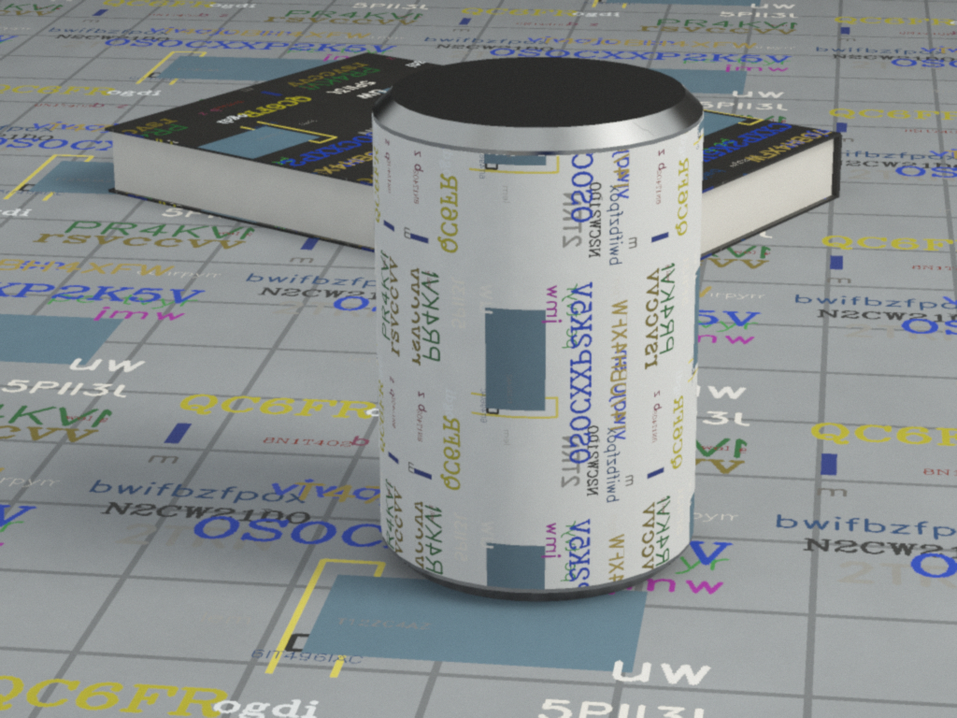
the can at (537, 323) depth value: 54.2 cm
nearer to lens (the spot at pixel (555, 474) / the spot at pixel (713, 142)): the spot at pixel (555, 474)
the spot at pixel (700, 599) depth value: 57.0 cm
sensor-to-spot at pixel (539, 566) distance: 56.2 cm
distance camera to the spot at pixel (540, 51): 108.7 cm
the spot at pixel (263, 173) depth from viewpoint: 83.9 cm
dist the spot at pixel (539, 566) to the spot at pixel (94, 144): 43.5 cm
